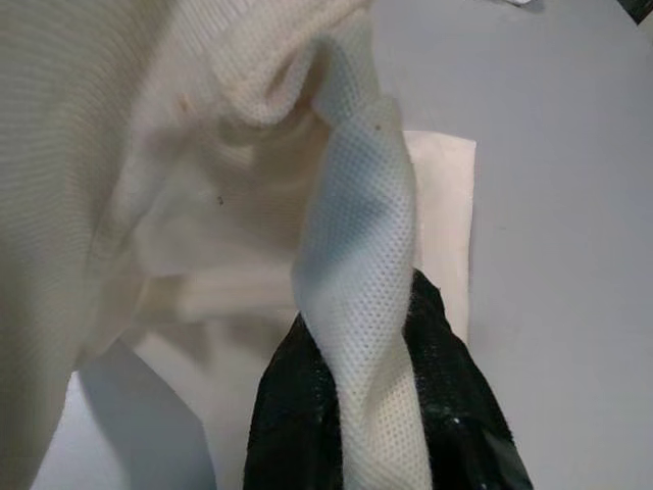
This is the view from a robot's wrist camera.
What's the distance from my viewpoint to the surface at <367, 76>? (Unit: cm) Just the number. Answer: 6.1
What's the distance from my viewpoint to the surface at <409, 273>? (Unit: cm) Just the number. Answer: 6.1
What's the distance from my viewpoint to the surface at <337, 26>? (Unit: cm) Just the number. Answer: 6.1
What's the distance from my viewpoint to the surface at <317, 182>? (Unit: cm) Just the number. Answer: 6.5
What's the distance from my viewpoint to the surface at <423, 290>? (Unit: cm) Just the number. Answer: 7.6
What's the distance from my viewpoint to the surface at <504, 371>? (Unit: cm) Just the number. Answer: 22.3
